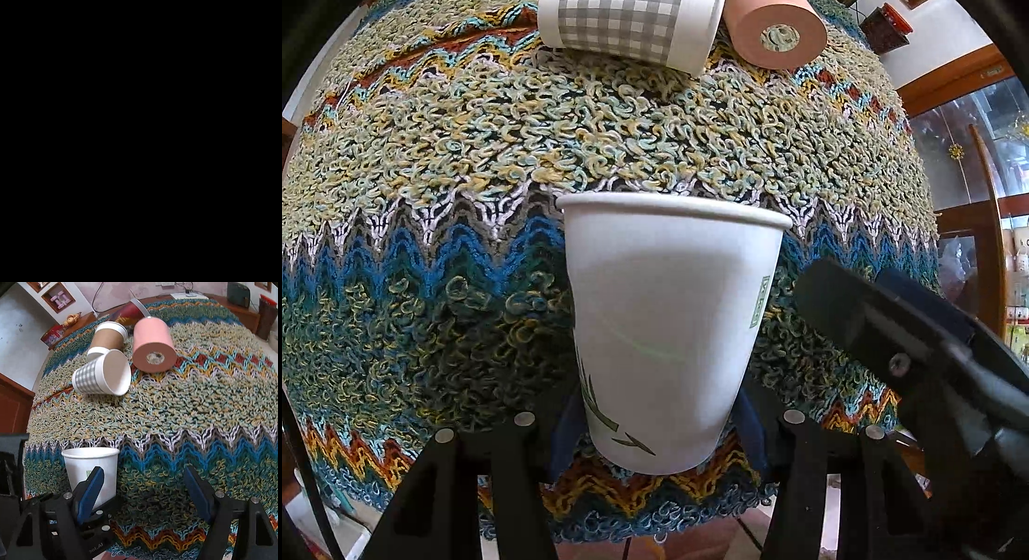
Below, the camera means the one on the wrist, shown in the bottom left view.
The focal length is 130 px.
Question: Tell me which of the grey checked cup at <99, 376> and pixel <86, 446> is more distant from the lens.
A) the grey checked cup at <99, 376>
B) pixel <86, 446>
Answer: B

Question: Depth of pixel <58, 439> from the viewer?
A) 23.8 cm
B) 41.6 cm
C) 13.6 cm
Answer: A

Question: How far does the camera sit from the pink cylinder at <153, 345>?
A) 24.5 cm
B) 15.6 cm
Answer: B

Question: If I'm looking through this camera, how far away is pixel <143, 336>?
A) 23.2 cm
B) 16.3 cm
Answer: B

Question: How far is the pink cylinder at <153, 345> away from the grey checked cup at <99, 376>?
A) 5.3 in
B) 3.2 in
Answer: B

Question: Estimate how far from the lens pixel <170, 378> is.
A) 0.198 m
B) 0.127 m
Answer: A

